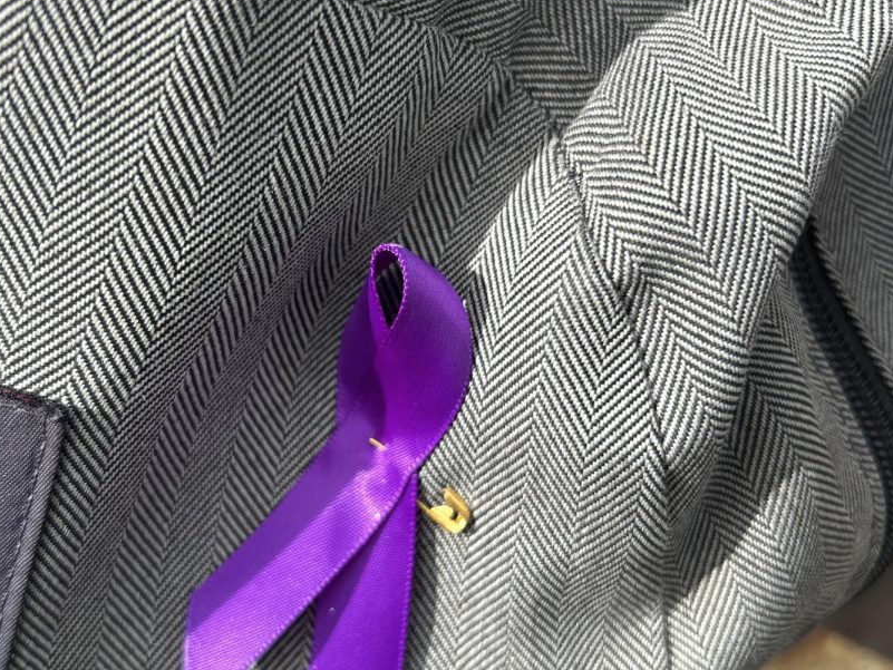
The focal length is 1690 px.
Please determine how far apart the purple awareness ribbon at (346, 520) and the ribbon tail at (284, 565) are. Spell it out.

one centimetre

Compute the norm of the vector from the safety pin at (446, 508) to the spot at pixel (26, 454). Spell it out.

six centimetres

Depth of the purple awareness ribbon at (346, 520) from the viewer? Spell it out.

twenty-four centimetres

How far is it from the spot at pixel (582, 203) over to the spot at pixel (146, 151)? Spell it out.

six centimetres

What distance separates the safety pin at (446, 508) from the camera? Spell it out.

twenty-four centimetres

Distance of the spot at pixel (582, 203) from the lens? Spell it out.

twenty-three centimetres

